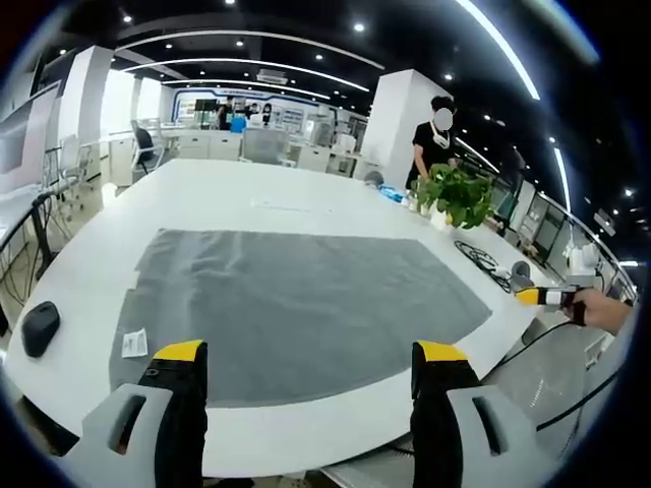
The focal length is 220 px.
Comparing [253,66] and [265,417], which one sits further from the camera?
[253,66]

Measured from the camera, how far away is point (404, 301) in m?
0.354

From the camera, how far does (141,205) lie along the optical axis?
404 millimetres

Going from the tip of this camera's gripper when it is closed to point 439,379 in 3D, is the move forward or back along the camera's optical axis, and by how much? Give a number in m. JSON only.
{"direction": "back", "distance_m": 0.066}

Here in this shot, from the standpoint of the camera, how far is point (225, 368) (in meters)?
0.185

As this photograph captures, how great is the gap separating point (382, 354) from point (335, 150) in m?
2.954

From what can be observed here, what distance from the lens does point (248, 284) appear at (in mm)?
302

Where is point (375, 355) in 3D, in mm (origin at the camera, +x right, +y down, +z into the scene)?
(73, 141, 247)

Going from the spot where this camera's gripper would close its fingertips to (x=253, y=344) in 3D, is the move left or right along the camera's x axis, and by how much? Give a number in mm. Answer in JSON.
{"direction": "left", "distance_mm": 73}

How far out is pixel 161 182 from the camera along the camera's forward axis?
549mm

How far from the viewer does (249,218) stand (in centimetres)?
47.9

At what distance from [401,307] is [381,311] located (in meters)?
0.045

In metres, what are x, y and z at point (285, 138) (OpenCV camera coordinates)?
(-0.414, -1.302, 2.354)

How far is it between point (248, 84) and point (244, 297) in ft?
21.177

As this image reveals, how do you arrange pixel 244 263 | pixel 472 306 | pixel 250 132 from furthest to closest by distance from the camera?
1. pixel 250 132
2. pixel 472 306
3. pixel 244 263

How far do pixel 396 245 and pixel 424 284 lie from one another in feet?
0.495

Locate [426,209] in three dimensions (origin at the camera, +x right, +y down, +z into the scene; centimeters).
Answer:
(48.8, -16.5, 88.2)

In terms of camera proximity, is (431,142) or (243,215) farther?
(431,142)

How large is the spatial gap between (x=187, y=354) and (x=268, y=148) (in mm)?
2548

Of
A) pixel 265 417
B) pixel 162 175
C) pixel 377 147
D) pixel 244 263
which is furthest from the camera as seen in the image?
pixel 377 147

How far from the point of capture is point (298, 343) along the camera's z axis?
0.240 m

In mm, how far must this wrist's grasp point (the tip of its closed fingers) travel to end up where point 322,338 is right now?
147

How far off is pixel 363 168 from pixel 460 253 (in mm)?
2841

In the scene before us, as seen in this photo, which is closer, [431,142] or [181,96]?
[431,142]

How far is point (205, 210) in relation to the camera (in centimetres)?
45.9

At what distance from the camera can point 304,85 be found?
4732 millimetres

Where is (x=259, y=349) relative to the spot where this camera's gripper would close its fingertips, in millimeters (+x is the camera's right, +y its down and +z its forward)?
(-65, 67, 94)
